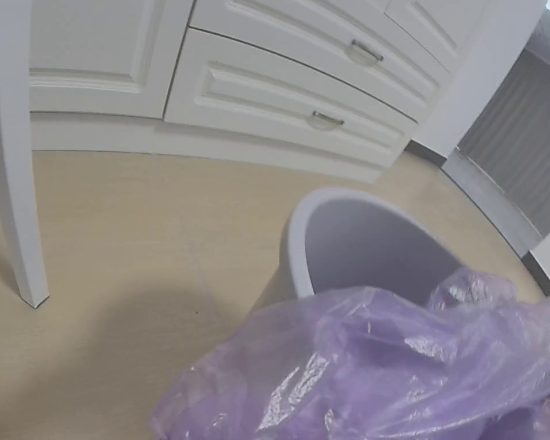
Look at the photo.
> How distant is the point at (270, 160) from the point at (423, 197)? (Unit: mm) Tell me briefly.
Straight line: 911 mm.
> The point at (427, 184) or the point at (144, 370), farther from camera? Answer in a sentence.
My answer is the point at (427, 184).
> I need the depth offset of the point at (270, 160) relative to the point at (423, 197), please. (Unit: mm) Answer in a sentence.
Depth difference is -587 mm.
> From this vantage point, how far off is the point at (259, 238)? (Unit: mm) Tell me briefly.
Depth: 548 mm.
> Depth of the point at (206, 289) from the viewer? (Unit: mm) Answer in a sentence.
Its depth is about 401 mm.
